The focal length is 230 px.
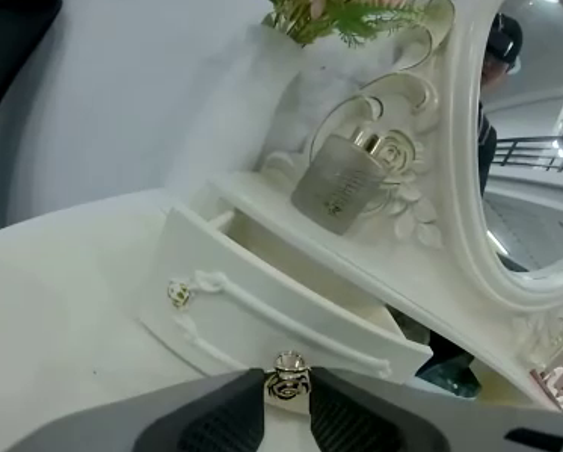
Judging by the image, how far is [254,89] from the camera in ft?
0.754

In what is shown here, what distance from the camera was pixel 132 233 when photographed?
202 mm

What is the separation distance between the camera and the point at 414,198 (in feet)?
0.864

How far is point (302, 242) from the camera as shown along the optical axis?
157 millimetres

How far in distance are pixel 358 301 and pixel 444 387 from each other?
0.191 metres

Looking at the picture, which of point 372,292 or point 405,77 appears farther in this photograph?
point 405,77

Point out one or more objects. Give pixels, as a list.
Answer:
- drawer [254, 316]

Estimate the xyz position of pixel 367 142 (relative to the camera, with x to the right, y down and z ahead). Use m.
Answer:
(0.078, -0.077, 0.199)

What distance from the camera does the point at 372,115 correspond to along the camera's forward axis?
0.247 meters

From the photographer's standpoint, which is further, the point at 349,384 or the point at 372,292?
the point at 372,292

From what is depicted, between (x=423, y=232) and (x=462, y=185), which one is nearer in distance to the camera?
(x=462, y=185)

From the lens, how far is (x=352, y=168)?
0.192 meters

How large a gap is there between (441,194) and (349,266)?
0.188m

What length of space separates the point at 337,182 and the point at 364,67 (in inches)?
7.80

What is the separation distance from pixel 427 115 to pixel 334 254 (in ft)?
0.707

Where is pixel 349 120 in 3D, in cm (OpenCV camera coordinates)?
(7.7, -12.3, 25.0)

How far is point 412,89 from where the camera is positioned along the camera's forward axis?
0.228 meters

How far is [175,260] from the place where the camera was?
108mm
